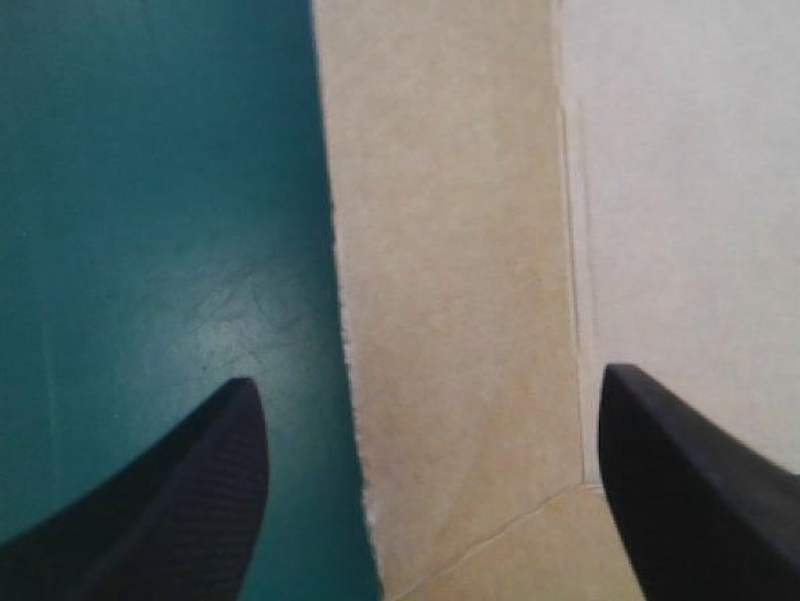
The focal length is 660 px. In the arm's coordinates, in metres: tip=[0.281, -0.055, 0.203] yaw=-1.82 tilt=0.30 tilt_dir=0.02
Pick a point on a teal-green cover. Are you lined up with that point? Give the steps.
Teal-green cover: pixel (168, 238)
Where the gripper would land: (455, 302)
Offset right in the picture ≈ -0.114 m
Offset up in the picture ≈ 0.026 m
Picture right, in the arm's axes = (cos(yaw), sin(yaw)) = (cos(-1.82), sin(-1.82)) = (-0.247, -0.969)
Picture up, in the arm's axes = (-sin(yaw), cos(yaw)) = (0.969, -0.247)
Move = offset right * picture right + offset up * picture up = -0.114 * (-0.247, -0.969) + 0.026 * (0.969, -0.247) = (0.053, 0.104) m
Goal = tip + move = (0.281, -0.055) + (0.053, 0.104) = (0.334, 0.049) m
Length of the move = sqrt(0.053^2 + 0.104^2) = 0.117 m
Lined up (within 0.02 m)? 0.117 >= 0.02, so no
